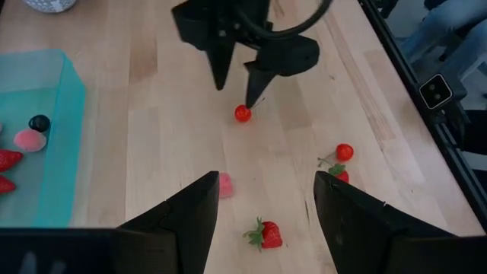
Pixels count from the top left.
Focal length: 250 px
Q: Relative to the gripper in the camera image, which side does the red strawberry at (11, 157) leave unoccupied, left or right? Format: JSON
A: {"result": "right"}
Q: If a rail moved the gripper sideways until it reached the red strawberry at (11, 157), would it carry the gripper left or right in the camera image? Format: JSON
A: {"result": "left"}
